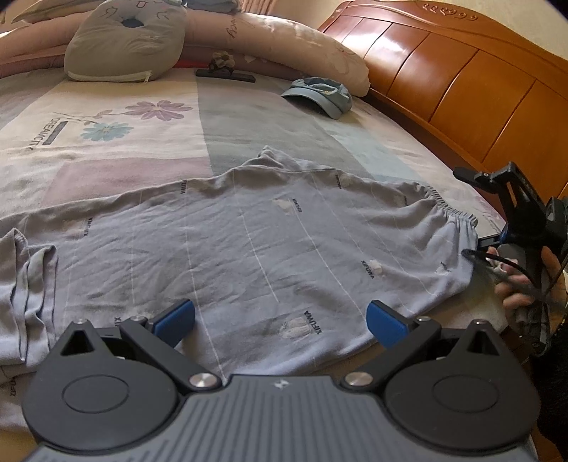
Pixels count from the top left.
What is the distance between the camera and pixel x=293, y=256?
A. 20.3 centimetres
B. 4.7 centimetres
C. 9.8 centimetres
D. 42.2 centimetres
A
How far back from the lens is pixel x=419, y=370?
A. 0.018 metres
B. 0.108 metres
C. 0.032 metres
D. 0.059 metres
D
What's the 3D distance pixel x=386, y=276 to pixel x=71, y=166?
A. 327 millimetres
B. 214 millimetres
A
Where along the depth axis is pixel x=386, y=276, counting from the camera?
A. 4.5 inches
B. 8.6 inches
B
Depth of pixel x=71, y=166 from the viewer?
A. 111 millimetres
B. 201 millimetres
B
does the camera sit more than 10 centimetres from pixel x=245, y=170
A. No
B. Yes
B
